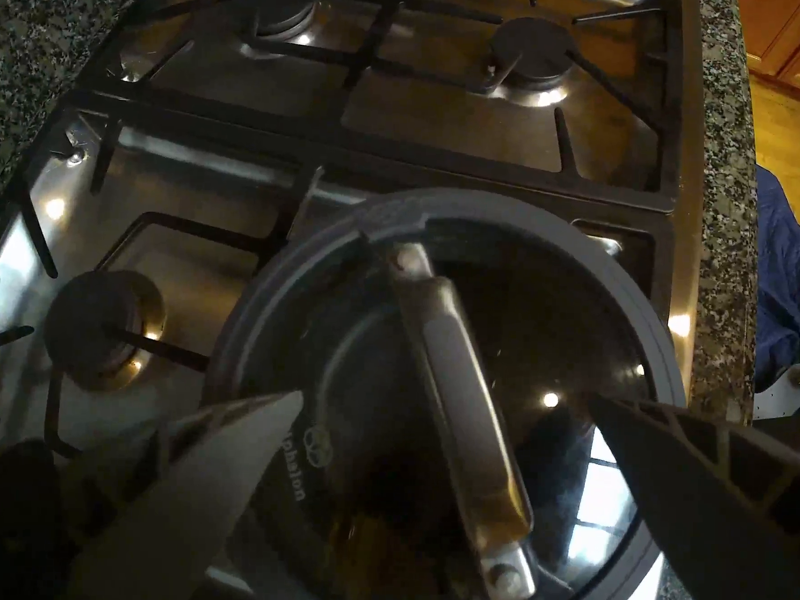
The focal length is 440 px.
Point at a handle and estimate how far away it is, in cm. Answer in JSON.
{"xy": [481, 464], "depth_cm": 8.4}
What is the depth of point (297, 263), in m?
0.143
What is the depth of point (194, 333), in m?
0.248
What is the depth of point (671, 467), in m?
0.079
